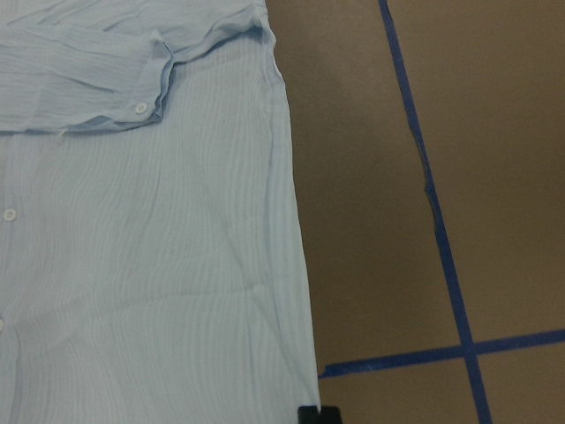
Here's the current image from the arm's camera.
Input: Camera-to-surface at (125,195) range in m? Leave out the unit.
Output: 0.343
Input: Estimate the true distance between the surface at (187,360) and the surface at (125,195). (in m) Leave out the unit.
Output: 0.144
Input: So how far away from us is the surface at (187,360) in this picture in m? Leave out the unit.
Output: 0.302
